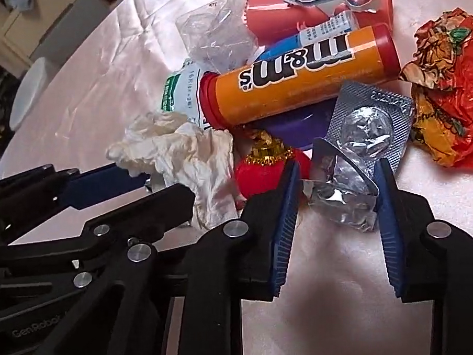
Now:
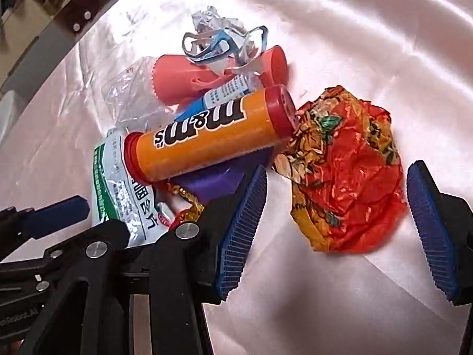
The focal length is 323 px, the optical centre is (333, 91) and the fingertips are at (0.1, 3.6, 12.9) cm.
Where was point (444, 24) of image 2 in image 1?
out of view
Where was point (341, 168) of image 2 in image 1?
[469, 78]
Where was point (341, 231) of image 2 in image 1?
[466, 142]
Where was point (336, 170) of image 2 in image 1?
[465, 79]
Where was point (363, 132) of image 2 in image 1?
out of view
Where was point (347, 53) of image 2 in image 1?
out of view
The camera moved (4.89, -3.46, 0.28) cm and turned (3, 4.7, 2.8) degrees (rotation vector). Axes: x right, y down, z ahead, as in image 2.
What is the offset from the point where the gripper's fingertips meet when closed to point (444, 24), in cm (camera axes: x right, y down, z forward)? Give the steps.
In image 1: out of view, so can't triangulate
Depth by eye: about 17.0 cm
Right of the camera: about 6.2 cm
Down from the camera: about -3.7 cm
From the fingertips = (right, down, depth) - fingertips = (6.2, -3.7, 17.0) - (0.1, 3.6, 12.9) = (6.1, -7.3, 4.1) cm
If I closed now, would that point be between the fingertips? no
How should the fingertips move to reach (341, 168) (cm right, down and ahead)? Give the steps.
In image 1: (469, 78)
Lens distortion: too large to triangulate
Depth by eye: about 12.5 cm
Right of the camera = (x - centre x) * depth / focal length = (341 - 333) * 12.5 / 323 = 0.3 cm
Down from the camera = (y - centre y) * depth / focal length = (168 - 91) * 12.5 / 323 = 3.0 cm
From the fingertips = (right, down, depth) - fingertips = (0.3, 3.0, 12.5) - (0.1, 3.6, 12.9) = (0.2, -0.6, -0.4) cm
If I closed now, would that point be between the fingertips? yes
